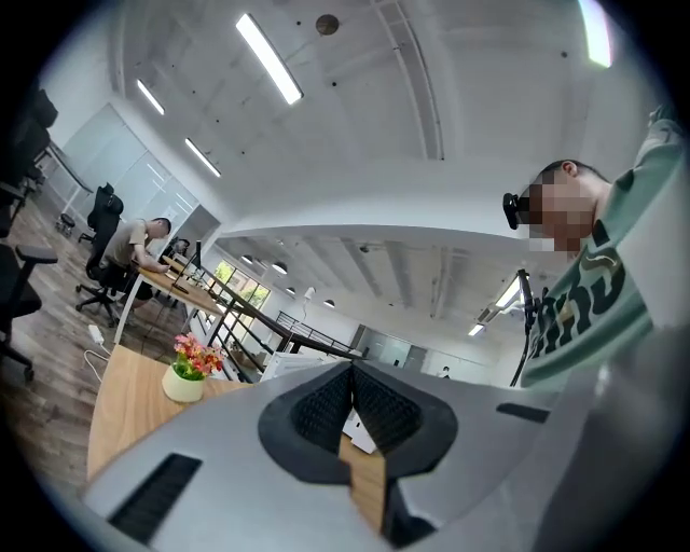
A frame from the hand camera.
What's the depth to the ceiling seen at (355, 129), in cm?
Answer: Seen from the camera, the ceiling seen at (355, 129) lies at a depth of 190.2 cm.
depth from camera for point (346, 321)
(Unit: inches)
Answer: From where the picture was taken, point (346, 321) is about 279.9 in away.
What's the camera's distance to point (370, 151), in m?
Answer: Point (370, 151) lies at roughly 2.126 m from the camera.
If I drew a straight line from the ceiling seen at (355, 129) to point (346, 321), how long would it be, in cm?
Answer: The real-world distance between the ceiling seen at (355, 129) and point (346, 321) is approximately 660.5 cm.
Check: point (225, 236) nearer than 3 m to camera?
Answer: no
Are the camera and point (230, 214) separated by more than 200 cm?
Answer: yes
